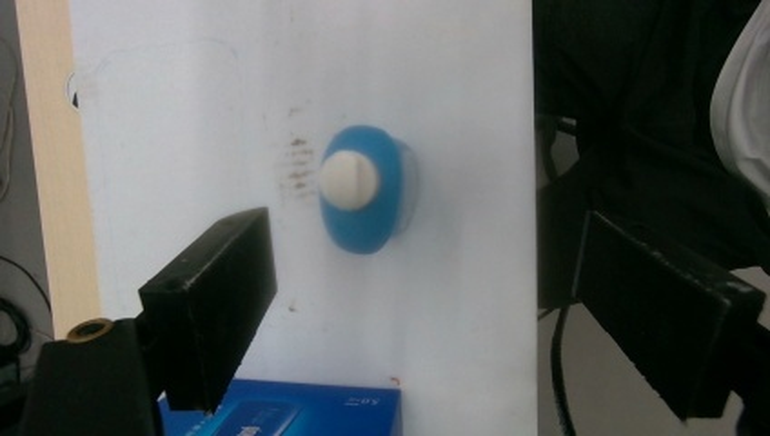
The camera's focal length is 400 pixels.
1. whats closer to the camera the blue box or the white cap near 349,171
the white cap
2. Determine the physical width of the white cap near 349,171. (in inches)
1.3 inches
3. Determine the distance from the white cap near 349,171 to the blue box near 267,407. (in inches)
11.6 inches
